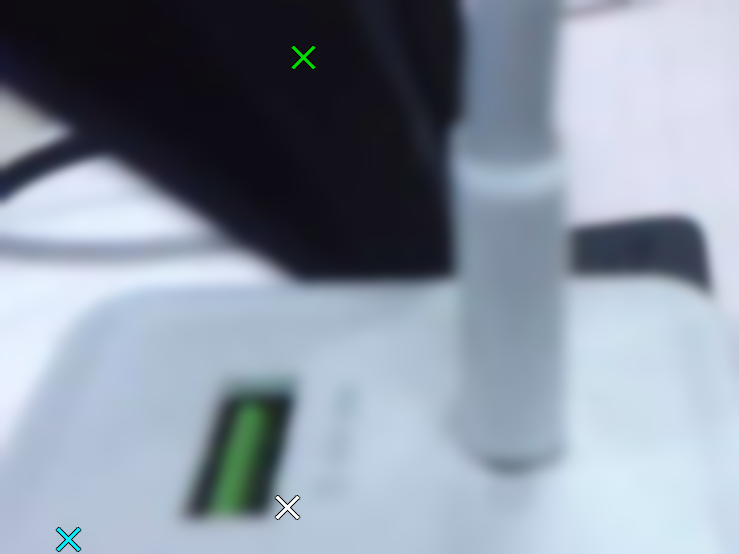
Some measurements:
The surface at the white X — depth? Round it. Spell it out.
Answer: seven centimetres
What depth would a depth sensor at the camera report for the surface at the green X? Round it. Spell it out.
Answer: eight centimetres
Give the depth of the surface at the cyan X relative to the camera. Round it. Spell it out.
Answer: seven centimetres
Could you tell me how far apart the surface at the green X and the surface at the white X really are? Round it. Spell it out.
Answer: three centimetres
